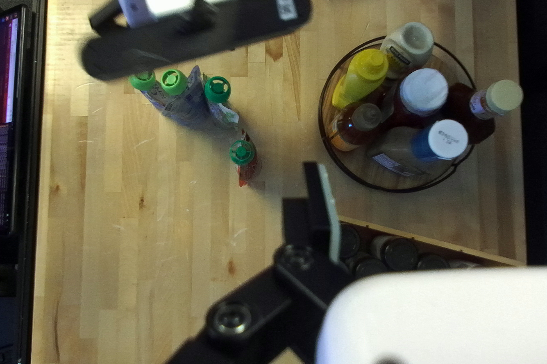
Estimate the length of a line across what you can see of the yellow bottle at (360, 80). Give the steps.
True size ≈ 4.1 cm
Opposite edges: (347, 72), (374, 89)
Size in the image = sqrt((374 - 347)^2 + (89 - 72)^2) = 32 px
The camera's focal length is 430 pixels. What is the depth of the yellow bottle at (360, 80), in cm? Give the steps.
Depth = focal length * true size / size in the image = 430 * 4.1 / 32 = 55.1 cm
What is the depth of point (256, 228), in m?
0.674
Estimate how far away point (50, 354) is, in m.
0.657
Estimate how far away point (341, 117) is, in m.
0.564
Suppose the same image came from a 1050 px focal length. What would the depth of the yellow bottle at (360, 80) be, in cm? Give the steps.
Depth = focal length * true size / size in the image = 1050 * 4.1 / 32 = 134.5 cm
